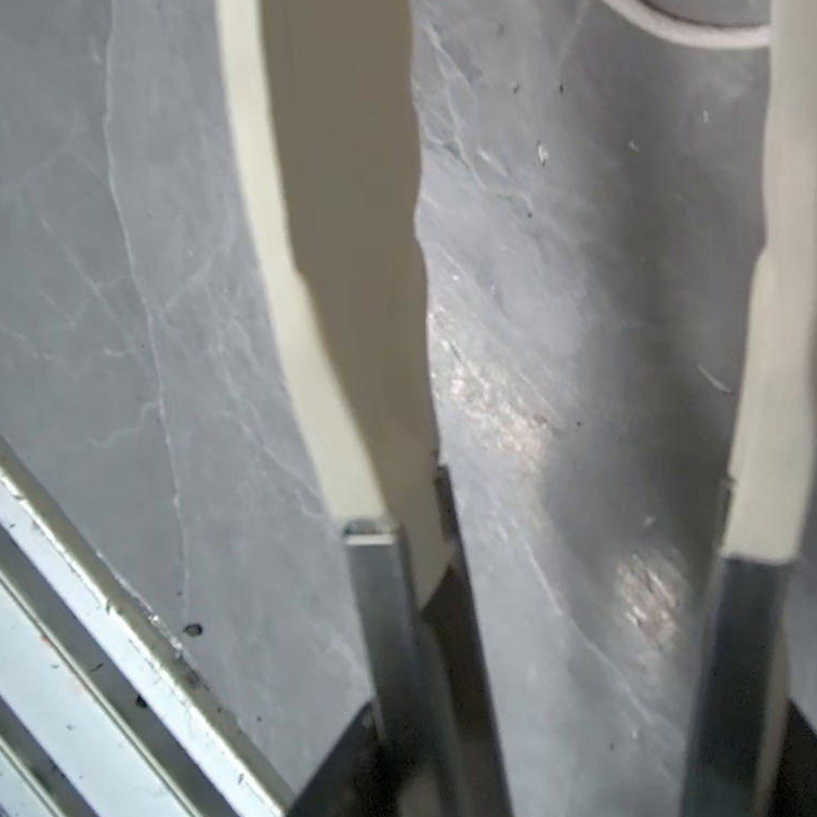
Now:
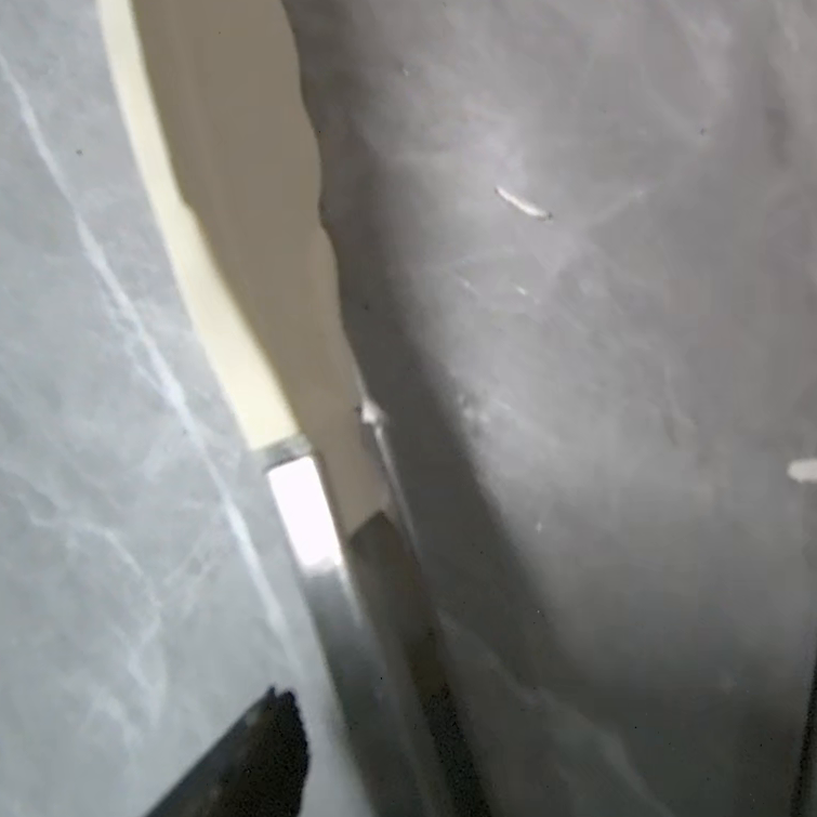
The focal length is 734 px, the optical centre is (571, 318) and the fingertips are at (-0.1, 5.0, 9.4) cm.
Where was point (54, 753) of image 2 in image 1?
[299, 670]
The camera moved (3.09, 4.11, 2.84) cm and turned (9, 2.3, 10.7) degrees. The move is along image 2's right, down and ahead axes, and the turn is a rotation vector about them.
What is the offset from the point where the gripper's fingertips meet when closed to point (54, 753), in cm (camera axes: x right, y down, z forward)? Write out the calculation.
Same point in image 1: (299, 670)
Lens distortion: small
With the camera's turn undone = (299, 670) rotated by (-9, -2.3, -10.7) degrees = (326, 886)
Shift in x = 326 − 54 = 272 px
Pixels from centre = 326 − 571 = -245 px
Depth = (focal length × move right − pixels from centre × move ahead) / shift = (734 × 3.09 − (-245) × 2.84) / 272 = (2268.06 − (-695.8)) / 272 = 2963.86 / 272 = 10.9 cm
Right of the camera ≈ -7.8 cm
Down from the camera ≈ 6.1 cm
Offset = (right, down, depth) − fingertips = (-7.8, 6.1, 10.9) − (-0.1, 5.0, 9.4) = (-7.7, 1.1, 1.5) cm
Is that point where the fingertips would close? no
